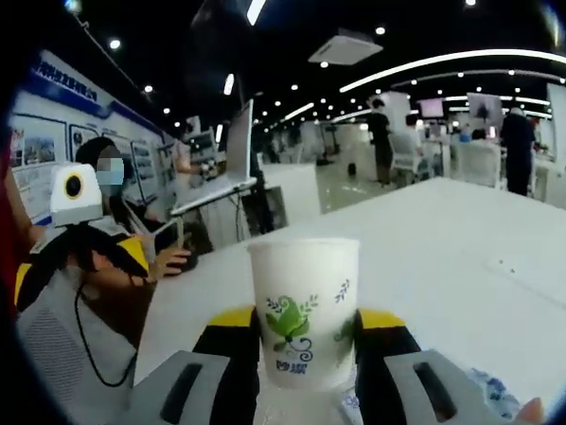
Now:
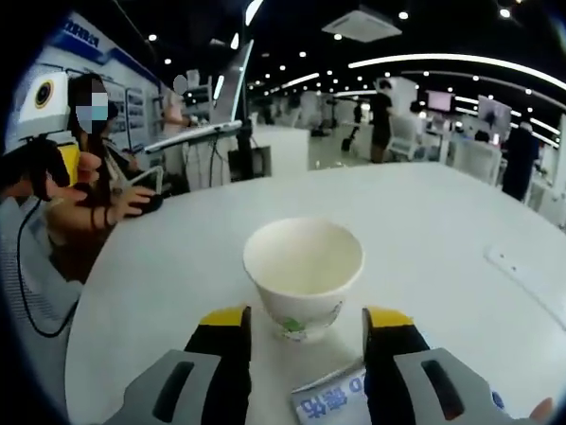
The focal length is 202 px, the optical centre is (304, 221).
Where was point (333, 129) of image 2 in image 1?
[337, 155]
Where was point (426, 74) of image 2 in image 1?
[414, 82]
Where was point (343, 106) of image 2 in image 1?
[342, 131]
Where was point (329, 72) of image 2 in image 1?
[323, 100]
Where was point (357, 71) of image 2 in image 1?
[349, 94]
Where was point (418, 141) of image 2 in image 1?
[420, 153]
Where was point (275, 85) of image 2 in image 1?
[274, 121]
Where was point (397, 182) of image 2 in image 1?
[403, 210]
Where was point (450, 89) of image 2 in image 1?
[439, 92]
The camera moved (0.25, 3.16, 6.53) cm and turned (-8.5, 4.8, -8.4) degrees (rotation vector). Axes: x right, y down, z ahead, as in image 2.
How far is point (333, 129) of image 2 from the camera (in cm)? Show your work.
In image 1: (337, 155)
Lens distortion: too large to triangulate
Depth: about 458.4 cm
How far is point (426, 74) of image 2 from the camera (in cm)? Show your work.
In image 1: (414, 82)
Lens distortion: too large to triangulate
Depth: about 322.7 cm
